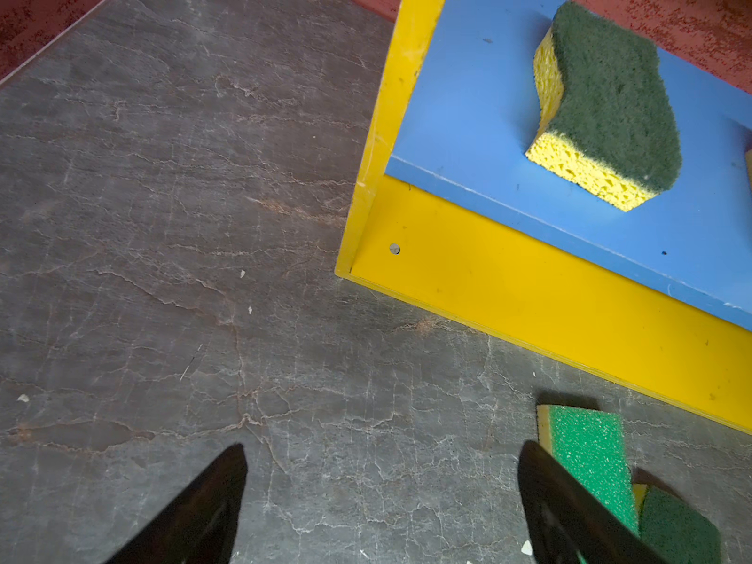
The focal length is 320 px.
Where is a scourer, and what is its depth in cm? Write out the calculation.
Pixel: (606, 142)
Edges: (535, 74), (679, 146)
Apparent span = √((679 - 535)² + (146 - 74)²) = 161 px
Real span ≈ 8.2 cm
Depth = focal length · real span / apparent span = 320 · 8.2 / 161 = 16.3 cm
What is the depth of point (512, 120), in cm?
17.4
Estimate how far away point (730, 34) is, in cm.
34.4
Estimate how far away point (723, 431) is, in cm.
31.3
